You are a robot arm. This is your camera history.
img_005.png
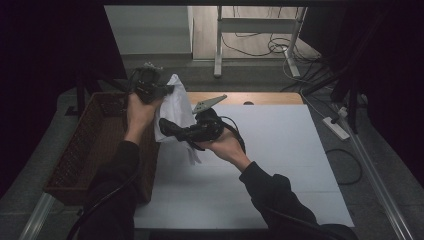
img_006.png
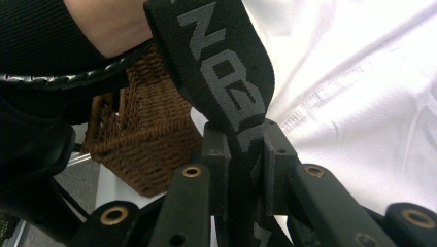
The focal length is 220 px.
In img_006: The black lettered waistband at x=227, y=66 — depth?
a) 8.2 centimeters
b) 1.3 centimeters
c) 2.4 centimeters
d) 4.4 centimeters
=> a
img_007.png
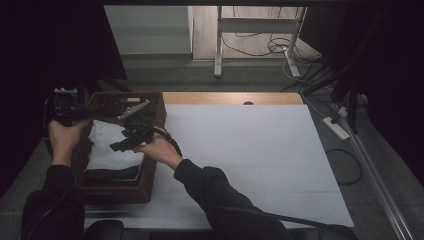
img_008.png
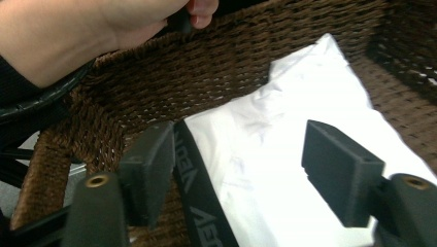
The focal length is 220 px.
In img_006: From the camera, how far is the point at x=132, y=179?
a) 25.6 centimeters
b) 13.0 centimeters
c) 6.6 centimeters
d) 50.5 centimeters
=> a
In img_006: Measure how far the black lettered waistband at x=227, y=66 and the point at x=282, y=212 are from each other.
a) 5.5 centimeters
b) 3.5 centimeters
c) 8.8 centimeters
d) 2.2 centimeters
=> a
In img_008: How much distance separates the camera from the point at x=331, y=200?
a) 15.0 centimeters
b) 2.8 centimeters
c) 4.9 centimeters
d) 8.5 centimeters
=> d
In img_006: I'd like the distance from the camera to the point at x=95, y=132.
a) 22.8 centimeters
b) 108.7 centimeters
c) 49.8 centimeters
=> a
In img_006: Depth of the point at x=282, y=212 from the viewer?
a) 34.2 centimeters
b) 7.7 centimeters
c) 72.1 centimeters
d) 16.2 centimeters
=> b
